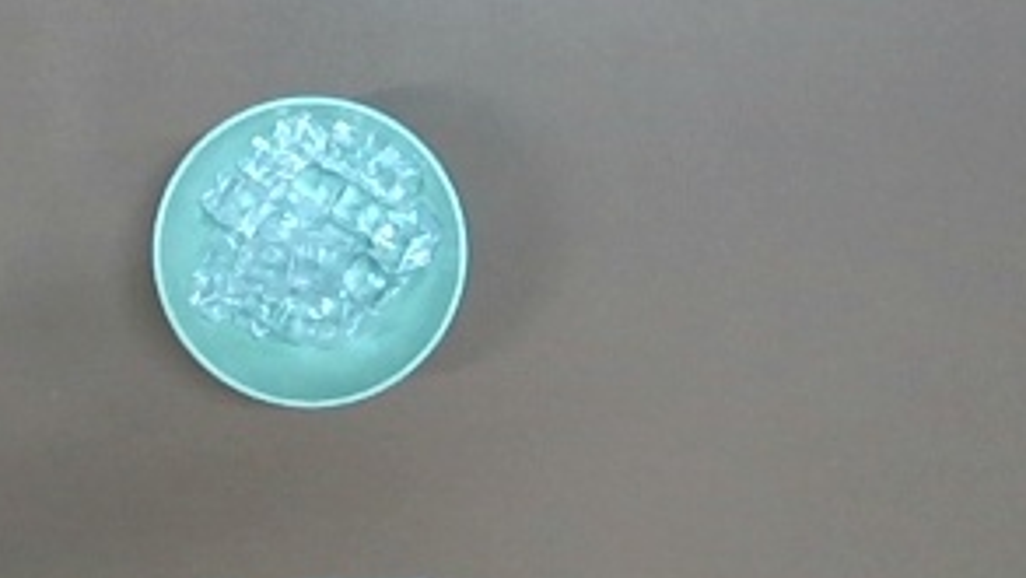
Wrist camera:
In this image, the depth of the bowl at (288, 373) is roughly 23.6 inches.
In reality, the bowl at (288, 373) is 5.3 inches wide.
